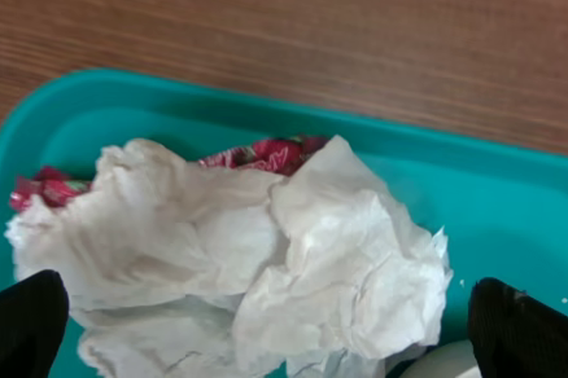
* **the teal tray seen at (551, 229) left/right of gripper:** Right
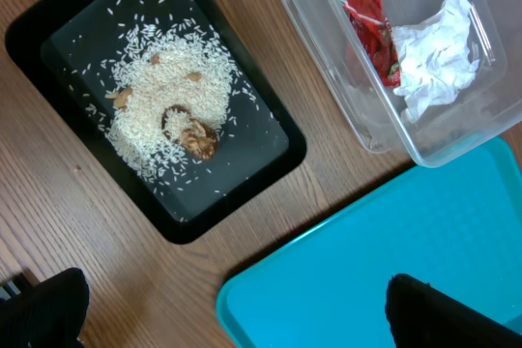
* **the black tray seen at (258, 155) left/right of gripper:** Right
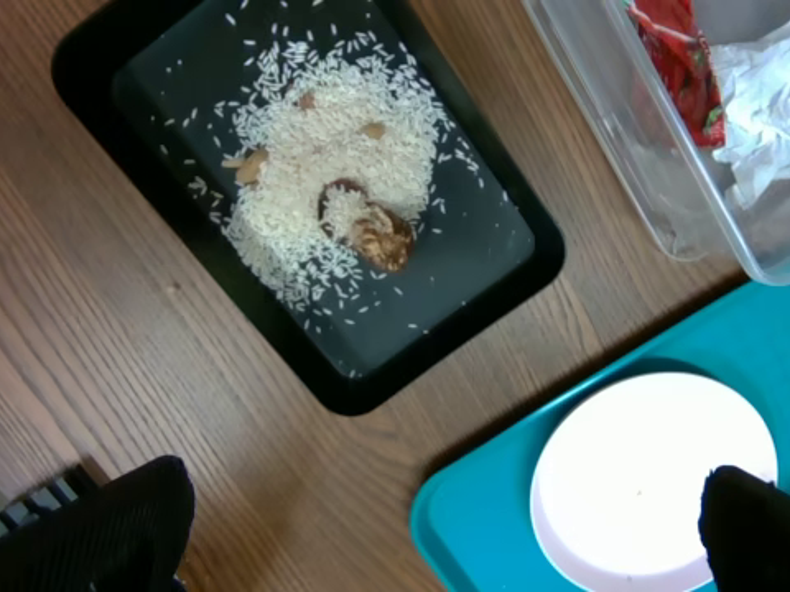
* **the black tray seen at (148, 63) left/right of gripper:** Left
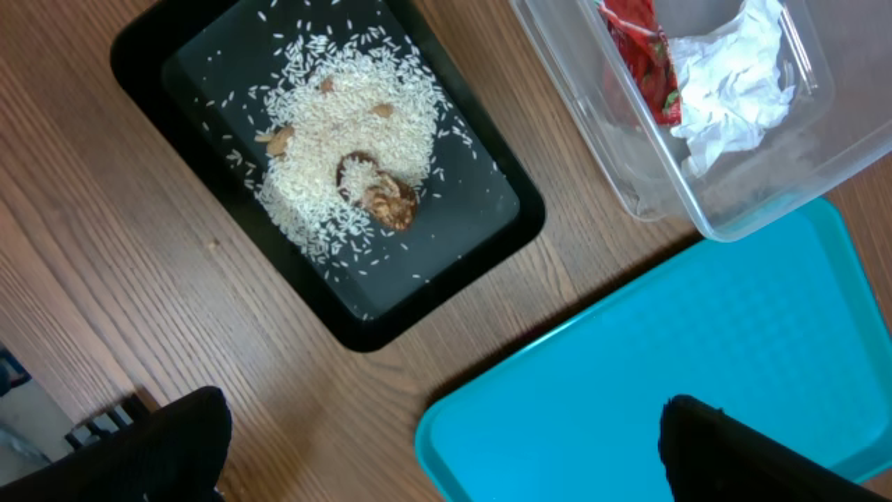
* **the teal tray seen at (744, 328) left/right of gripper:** Right
